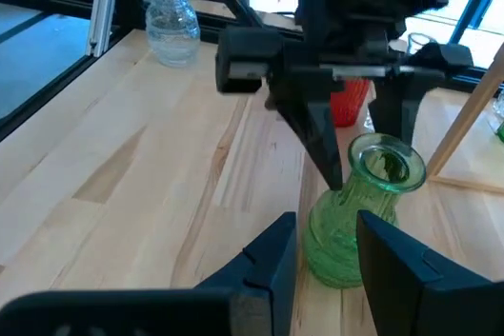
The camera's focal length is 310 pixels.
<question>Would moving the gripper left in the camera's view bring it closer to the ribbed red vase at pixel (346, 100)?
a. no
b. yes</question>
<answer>a</answer>
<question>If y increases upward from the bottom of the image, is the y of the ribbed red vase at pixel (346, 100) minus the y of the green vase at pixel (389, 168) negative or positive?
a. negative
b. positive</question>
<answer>b</answer>
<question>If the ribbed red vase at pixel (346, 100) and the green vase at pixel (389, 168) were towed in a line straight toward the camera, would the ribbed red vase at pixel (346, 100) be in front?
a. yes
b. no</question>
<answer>b</answer>
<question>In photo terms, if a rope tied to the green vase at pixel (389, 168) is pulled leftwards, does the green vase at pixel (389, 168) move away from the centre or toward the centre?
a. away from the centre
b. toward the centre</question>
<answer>b</answer>
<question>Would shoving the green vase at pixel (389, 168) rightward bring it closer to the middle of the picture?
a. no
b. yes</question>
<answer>a</answer>
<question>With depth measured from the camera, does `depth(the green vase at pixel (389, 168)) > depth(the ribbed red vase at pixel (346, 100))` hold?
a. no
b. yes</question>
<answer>a</answer>
